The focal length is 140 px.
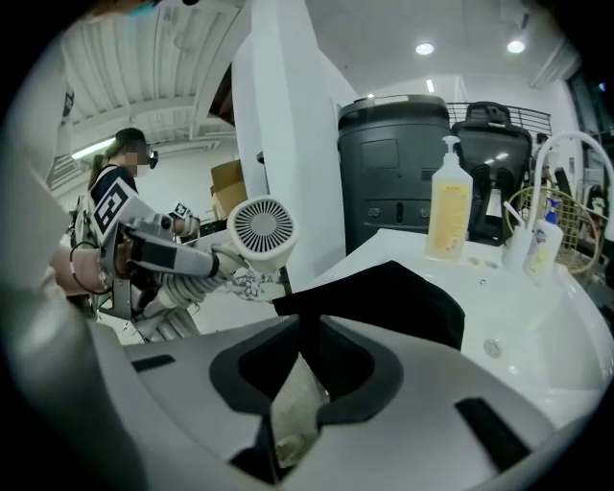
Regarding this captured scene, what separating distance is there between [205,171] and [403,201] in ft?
13.069

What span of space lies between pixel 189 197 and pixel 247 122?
2.738 metres

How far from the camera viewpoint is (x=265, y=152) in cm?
53.8

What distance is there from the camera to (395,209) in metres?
0.565

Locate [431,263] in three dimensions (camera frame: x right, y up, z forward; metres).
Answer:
(0.322, -0.047, 0.316)

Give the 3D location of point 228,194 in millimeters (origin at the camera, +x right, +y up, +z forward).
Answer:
(-830, 529, 1342)

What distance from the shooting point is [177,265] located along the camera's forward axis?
0.101 metres

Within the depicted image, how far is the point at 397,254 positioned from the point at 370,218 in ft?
1.021

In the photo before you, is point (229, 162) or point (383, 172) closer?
point (383, 172)

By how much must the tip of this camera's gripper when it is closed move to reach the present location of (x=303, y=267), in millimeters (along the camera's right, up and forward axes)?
(-18, -42, 520)

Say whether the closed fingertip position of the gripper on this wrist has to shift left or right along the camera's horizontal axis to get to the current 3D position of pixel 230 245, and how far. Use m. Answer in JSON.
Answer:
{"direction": "left", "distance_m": 0.077}

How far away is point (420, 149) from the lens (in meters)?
0.429

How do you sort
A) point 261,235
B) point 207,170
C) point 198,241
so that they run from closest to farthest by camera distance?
point 261,235 → point 198,241 → point 207,170

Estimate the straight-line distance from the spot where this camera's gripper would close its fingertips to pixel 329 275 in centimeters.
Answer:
21.0

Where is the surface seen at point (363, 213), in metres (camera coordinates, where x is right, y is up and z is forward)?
(0.254, 0.151, 0.655)

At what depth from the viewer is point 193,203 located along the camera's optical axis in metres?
2.762

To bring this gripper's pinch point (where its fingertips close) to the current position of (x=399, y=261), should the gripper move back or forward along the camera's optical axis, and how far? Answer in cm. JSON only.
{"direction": "forward", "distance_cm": 24.3}

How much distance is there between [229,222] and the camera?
0.426ft

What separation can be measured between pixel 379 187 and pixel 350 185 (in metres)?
0.135

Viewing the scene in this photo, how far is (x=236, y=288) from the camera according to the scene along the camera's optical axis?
68.1 cm

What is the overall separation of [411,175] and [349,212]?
0.323 m

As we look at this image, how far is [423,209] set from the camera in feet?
1.657

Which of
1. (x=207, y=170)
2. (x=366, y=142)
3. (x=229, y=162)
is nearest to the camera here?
(x=366, y=142)

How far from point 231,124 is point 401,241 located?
3.370 m

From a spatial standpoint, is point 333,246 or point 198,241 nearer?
point 333,246

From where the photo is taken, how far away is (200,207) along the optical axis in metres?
2.887

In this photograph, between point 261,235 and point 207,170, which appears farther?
point 207,170
